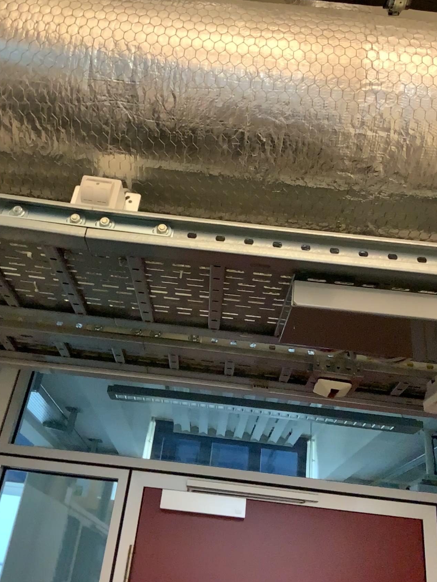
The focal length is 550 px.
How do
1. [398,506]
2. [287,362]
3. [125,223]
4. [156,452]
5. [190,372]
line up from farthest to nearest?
[156,452], [398,506], [190,372], [287,362], [125,223]

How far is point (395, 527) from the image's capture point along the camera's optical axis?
6.03 ft

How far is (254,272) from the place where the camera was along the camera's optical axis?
3.35 feet

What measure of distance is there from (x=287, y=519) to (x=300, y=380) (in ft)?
2.13

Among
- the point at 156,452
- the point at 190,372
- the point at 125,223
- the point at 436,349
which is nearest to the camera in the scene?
the point at 125,223

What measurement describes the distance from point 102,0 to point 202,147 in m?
0.35

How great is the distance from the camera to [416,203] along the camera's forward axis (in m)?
1.03

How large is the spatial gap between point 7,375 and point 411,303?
1514mm

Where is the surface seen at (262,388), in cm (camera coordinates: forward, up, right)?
(151, -27, 12)

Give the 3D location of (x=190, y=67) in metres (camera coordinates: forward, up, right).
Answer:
(0.97, 0.40, -0.05)

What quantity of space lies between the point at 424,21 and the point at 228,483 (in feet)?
4.80

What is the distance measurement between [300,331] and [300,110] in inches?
15.8

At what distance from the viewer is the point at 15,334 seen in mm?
1426

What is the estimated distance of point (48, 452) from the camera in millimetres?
1906

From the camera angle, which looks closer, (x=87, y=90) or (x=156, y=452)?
(x=87, y=90)

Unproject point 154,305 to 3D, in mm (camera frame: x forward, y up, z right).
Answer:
(1168, -32, -137)

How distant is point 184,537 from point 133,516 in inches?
7.2

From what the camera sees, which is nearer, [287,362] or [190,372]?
[287,362]

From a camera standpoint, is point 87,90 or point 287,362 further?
point 287,362

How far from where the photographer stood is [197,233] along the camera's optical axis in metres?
0.94

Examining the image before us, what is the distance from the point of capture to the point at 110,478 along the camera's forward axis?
6.30 ft

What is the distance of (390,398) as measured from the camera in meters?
1.49

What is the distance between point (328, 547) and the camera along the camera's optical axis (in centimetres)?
180
